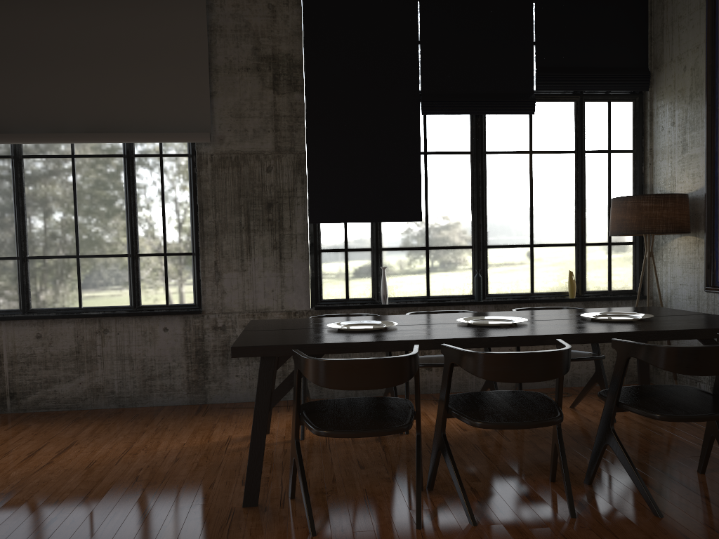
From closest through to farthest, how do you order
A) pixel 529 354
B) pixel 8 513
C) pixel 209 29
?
pixel 529 354, pixel 8 513, pixel 209 29

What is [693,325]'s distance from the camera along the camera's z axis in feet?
14.0

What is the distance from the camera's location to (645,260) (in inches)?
251

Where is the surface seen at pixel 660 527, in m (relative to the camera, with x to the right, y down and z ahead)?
(1.66, 1.31, 3.43)

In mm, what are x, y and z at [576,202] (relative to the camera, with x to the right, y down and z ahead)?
(2440, -978, 6987)

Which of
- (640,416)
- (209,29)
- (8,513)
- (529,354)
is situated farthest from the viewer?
(209,29)

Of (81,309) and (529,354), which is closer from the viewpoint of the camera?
(529,354)

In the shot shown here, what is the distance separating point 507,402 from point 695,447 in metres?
1.93

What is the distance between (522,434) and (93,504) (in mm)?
3321

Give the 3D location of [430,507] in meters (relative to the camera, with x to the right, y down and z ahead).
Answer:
(0.43, 1.32, 3.78)

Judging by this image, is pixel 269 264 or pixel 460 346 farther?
pixel 269 264

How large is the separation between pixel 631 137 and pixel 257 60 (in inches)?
166

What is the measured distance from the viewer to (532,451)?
4.78 metres

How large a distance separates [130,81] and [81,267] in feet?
6.52

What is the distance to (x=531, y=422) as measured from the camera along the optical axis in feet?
11.6

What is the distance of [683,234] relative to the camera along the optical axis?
6369 mm

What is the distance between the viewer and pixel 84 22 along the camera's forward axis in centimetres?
623

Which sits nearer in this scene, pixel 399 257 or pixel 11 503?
pixel 11 503

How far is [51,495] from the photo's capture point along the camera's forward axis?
4129mm

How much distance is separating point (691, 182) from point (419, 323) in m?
3.51

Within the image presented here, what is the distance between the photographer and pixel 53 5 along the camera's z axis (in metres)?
6.19

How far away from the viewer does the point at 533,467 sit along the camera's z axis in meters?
4.43

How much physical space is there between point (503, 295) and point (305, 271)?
2.22 m
